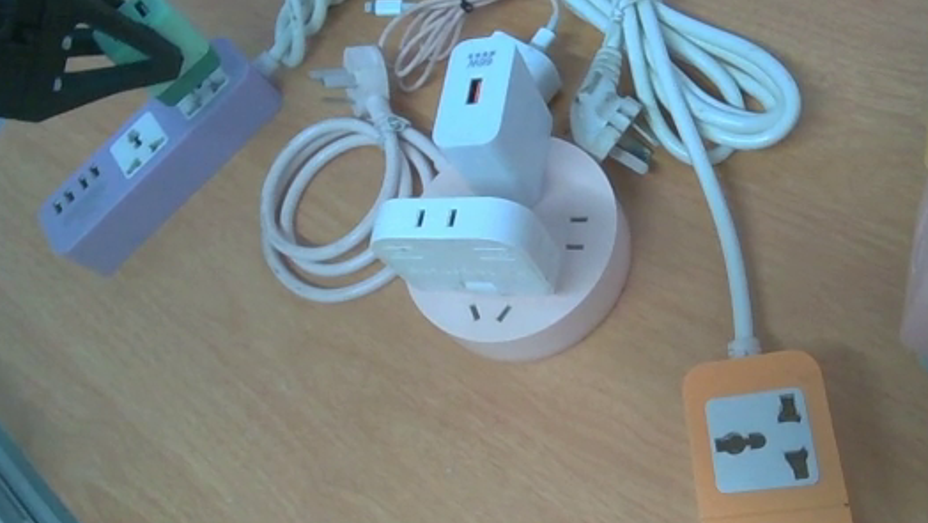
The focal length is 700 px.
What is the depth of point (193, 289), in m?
0.40
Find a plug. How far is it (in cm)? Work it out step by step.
Pixel: (603, 116)
Endpoints: (570, 124), (639, 106)
Span in the image = √((639 - 570)² + (124 - 106)²) = 71 px
Physical span ≈ 3.1 cm
Distance from the camera = focal length × physical span / span in the image = 700 × 3.1 / 71 = 30.6 cm
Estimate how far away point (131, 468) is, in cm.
37.1
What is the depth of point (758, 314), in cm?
28.5
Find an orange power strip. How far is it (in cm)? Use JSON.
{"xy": [771, 491], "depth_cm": 23.5}
